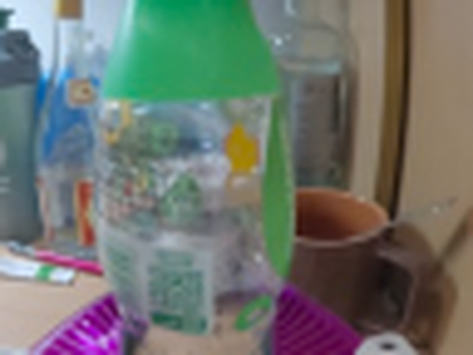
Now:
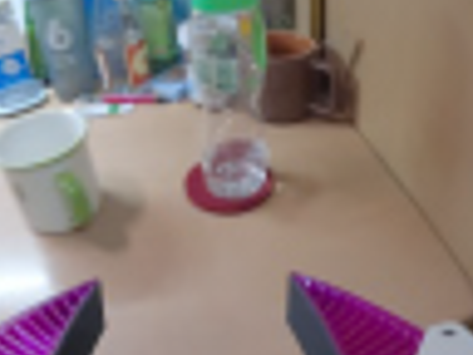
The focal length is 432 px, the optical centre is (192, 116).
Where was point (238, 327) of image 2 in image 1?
out of view
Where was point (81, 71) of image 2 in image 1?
[18, 205]
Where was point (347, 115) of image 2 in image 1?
[422, 338]
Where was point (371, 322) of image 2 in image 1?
on the gripper
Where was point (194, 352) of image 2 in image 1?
out of view
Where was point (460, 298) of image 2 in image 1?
out of view
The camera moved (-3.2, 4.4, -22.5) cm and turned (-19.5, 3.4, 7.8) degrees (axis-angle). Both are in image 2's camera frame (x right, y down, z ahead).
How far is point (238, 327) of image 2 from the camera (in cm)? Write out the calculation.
In image 1: out of view, so can't triangulate
Depth by eye ≈ 29.1 cm
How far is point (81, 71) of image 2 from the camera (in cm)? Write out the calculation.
In image 1: (18, 205)
Lens distortion: too large to triangulate
Depth by eye ≈ 62.5 cm
